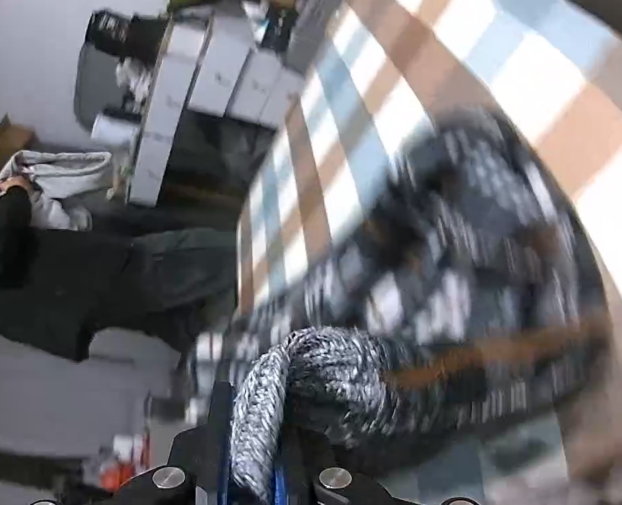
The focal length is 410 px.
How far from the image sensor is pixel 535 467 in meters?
0.183

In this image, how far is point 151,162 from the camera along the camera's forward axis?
1648 mm

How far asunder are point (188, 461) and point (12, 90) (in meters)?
2.290

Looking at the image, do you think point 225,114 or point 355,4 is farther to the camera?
point 225,114

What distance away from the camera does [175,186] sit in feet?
6.225

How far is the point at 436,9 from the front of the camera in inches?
13.83

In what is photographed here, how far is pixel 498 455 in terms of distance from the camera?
209mm

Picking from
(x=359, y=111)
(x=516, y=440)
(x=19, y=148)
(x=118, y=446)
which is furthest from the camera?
(x=19, y=148)

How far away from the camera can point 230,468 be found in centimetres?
7.9

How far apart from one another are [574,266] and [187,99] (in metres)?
1.537

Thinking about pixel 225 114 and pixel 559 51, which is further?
pixel 225 114

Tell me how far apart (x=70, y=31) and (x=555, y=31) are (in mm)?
1968

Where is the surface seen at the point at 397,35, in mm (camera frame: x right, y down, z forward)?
(106, -248, 420)

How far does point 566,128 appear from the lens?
21.0 cm

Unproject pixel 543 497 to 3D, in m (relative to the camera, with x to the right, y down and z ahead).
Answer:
(0.134, 0.128, 0.170)

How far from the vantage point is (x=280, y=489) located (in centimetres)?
7.2

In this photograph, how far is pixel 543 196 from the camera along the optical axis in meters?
0.215

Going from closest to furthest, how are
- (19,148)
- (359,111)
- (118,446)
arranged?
1. (359,111)
2. (118,446)
3. (19,148)

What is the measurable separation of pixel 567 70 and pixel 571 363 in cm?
17.6

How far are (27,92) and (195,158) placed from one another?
98.2 centimetres

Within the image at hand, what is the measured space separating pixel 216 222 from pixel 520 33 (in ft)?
6.243

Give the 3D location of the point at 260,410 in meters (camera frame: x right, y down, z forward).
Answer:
(-0.011, 0.036, 0.090)

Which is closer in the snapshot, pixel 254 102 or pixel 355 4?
pixel 355 4
